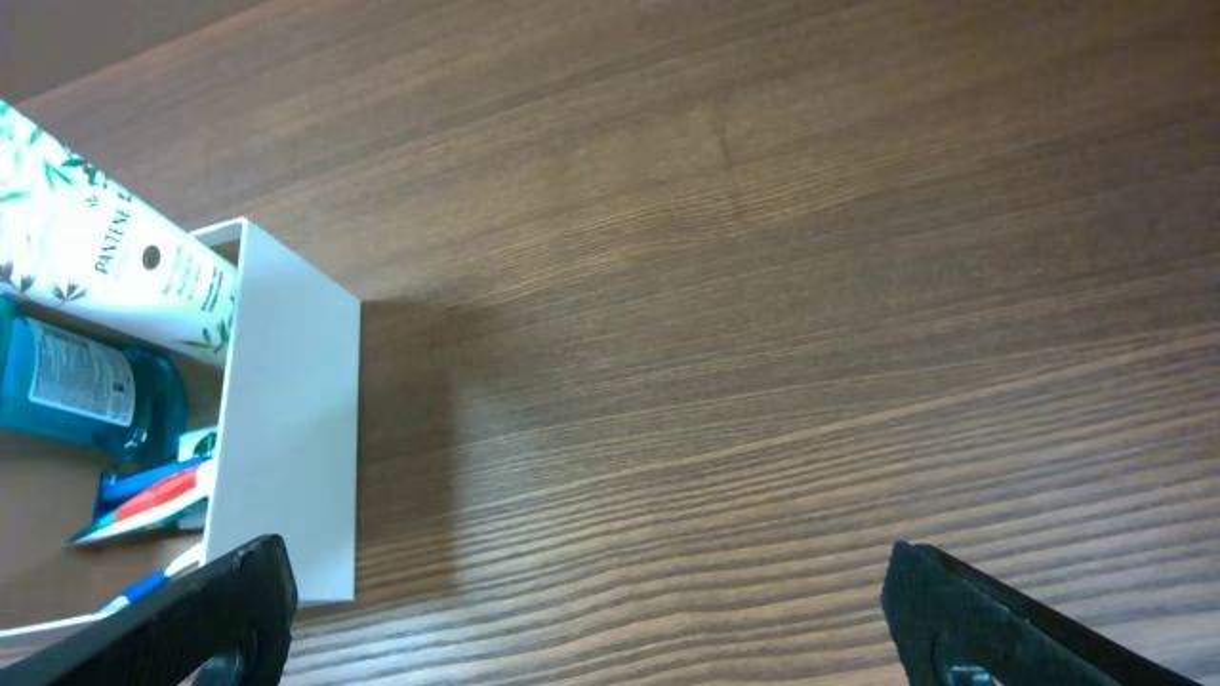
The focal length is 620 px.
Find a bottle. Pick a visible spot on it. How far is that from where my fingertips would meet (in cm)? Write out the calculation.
Where the fingertips would meet: at (603, 568), depth ≈ 9.5 cm
Bottle: at (90, 393), depth ≈ 34.1 cm
Forward = object depth − fingertip depth = 34.1 − 9.5 = 24.6 cm
Right of the fingertips ≈ -28.6 cm
Down from the fingertips ≈ -0.6 cm
Total distance = √(forward² + right² + down²) = √(24.6² + (-28.6)² + (-0.6)²) = 37.7 cm
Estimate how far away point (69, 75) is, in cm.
59.4
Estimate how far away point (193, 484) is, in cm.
32.1
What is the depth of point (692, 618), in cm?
28.7
